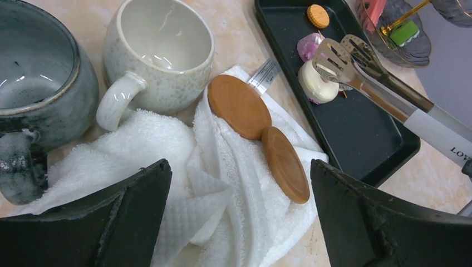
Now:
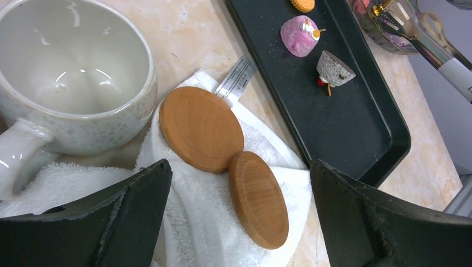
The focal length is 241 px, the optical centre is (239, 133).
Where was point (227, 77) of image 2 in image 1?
[257, 72]
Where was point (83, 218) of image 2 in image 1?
on the gripper
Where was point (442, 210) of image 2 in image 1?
[453, 212]
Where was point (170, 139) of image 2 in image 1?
[216, 107]
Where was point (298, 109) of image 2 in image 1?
[316, 105]
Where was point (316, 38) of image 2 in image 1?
hidden
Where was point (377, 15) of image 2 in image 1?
[385, 34]
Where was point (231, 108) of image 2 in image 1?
[260, 96]
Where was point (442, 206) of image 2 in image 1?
[456, 209]
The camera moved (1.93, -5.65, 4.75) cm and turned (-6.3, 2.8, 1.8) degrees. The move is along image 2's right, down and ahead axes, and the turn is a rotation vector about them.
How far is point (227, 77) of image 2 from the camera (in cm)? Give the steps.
In image 1: (257, 72)
Lens distortion: small
With the camera's turn undone = (257, 72) rotated by (6.3, -2.8, -1.8) degrees = (243, 43)
Shift in y = 43 − 77 = -34 px
Pixels from centre = 43 − 133 = -90 px
Depth = (focal length × move down − pixels from centre × move ahead) ÷ shift = (241 × (-5.65) − (-90) × 4.75) ÷ (-34) = (-1361.65 − (-427.5)) ÷ (-34) = -934.15 ÷ (-34) = 27.5 cm
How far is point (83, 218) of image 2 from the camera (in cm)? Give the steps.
In image 1: it moves with the camera, so can't triangulate
Depth by eye ≈ 6.5 cm
